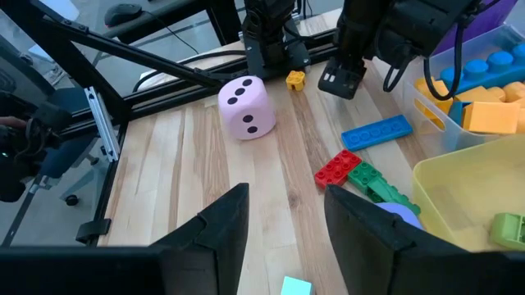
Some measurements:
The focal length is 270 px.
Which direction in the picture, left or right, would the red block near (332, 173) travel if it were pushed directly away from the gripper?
right
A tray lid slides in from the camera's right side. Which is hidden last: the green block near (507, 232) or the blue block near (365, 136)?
the blue block
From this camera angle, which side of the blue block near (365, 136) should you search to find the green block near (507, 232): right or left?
right
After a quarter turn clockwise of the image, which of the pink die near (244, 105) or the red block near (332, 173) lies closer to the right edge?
the pink die
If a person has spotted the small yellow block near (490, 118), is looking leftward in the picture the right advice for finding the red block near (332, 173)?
yes
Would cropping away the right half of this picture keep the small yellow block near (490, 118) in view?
no
